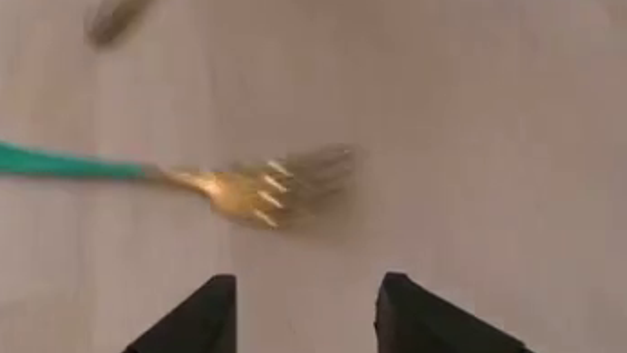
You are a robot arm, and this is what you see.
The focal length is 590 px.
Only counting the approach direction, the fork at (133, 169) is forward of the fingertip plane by 10.5 centimeters.
